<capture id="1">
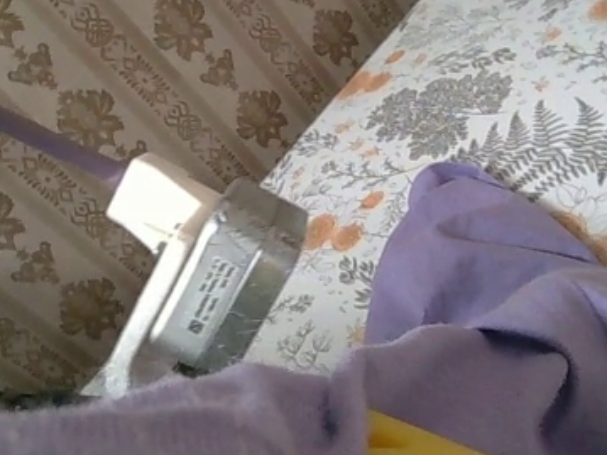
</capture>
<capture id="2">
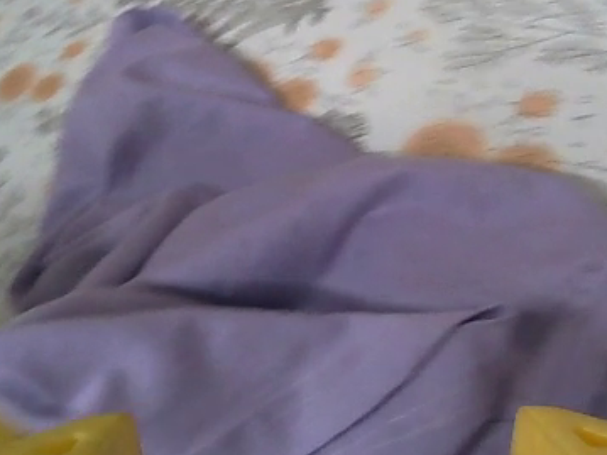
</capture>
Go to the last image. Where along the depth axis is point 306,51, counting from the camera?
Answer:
Approx. 40.9 centimeters.
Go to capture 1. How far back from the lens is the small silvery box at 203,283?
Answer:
Approx. 16.0 centimeters.
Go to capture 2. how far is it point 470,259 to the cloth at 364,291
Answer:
Approx. 4.1 centimeters.
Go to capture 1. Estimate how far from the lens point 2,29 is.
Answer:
Approx. 60.6 centimeters.
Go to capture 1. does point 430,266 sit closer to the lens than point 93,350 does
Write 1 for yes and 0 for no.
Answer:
1
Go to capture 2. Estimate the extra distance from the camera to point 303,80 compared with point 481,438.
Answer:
Approx. 20.4 centimeters.
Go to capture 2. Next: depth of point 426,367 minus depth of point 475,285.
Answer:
Approx. -3.4 centimeters.
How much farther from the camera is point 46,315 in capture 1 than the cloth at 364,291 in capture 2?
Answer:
43.0 centimeters.
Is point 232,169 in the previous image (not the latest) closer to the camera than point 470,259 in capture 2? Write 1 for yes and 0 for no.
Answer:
0
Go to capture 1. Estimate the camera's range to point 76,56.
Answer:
Approx. 64.5 centimeters.
